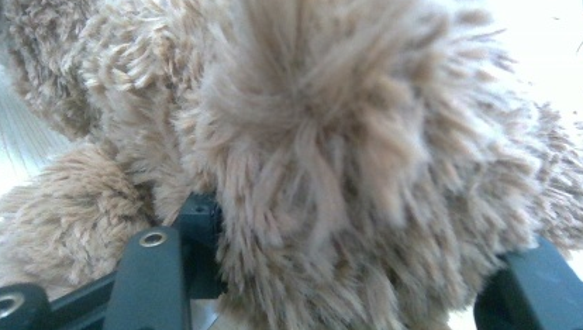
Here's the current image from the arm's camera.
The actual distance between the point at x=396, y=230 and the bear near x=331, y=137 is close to 1 inch.
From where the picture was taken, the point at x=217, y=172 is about 3 inches away.
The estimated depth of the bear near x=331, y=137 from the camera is 3 inches.
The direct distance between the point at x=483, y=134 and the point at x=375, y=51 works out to 1 inch.
